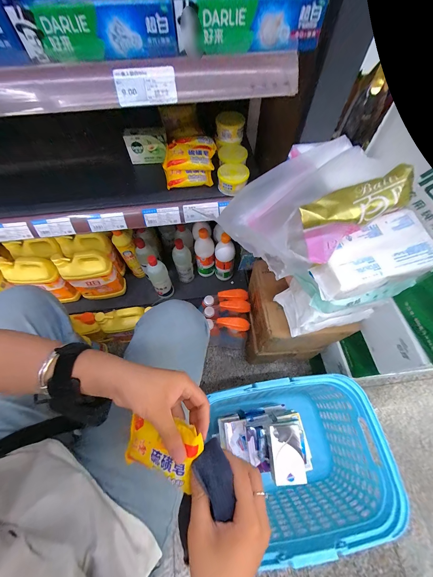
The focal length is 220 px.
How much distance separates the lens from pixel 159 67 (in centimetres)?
29.2

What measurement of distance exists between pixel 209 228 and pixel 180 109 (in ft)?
1.10

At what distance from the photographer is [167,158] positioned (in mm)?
469

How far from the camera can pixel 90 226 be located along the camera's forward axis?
0.50 meters

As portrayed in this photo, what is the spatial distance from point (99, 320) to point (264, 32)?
0.73 m

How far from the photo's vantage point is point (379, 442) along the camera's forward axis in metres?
0.52

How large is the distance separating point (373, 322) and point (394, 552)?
2.276ft

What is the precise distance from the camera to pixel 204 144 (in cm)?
49.9

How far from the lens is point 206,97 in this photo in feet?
1.02

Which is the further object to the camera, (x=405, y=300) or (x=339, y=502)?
(x=339, y=502)

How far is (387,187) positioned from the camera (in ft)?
0.86

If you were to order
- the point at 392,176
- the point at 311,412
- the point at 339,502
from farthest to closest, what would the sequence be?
the point at 311,412 → the point at 339,502 → the point at 392,176

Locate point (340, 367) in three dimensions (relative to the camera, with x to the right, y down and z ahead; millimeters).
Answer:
(343, 217, 613)

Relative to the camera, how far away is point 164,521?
355 millimetres

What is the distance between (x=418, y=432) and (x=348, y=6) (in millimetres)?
1072

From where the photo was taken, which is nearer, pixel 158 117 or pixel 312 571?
pixel 158 117

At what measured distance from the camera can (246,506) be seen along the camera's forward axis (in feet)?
0.73

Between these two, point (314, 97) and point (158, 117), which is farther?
point (158, 117)

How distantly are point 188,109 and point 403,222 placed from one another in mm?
521

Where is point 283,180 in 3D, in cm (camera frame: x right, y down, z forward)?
(10.9, -17.5, 35.9)

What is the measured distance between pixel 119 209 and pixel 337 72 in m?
0.46

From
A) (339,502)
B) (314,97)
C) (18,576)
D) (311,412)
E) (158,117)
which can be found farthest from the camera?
(311,412)

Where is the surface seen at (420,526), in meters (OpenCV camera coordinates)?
(0.591, 0.690, 0.646)
